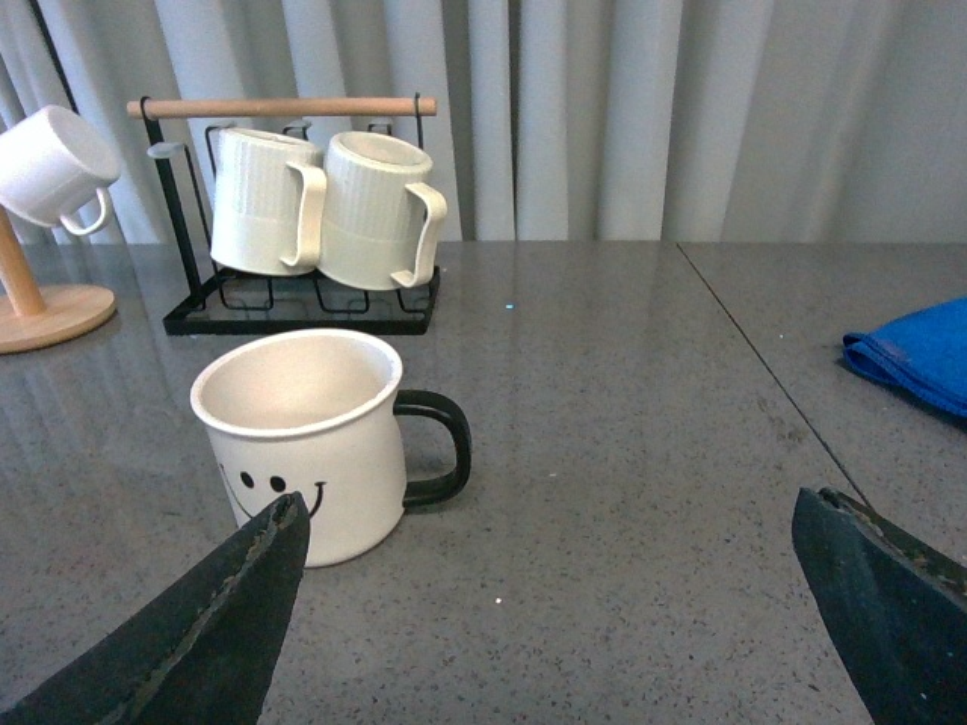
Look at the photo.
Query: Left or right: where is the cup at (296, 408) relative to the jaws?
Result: Left
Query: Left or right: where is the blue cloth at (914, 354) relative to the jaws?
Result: Right
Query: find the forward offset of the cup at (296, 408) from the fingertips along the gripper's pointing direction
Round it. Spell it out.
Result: Seven inches
